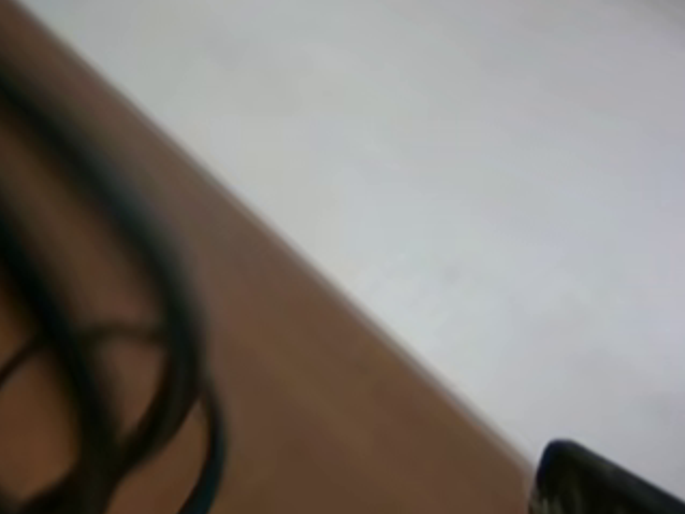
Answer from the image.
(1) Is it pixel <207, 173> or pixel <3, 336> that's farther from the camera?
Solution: pixel <207, 173>
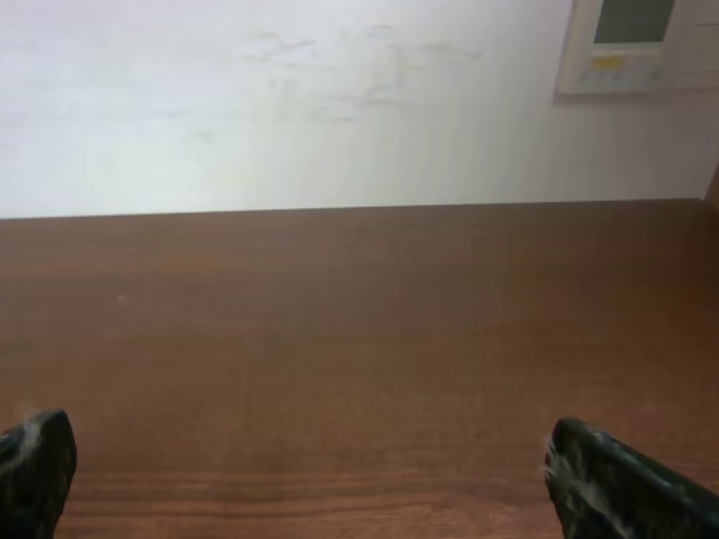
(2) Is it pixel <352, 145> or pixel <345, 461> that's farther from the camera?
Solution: pixel <352, 145>
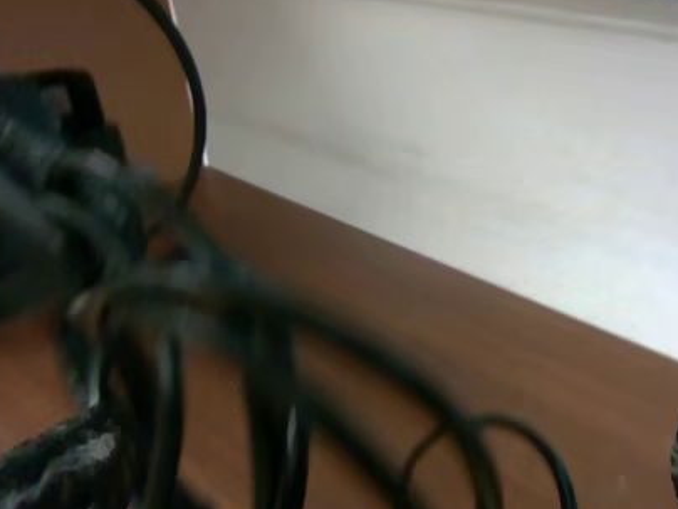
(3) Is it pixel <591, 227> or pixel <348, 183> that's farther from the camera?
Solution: pixel <348, 183>
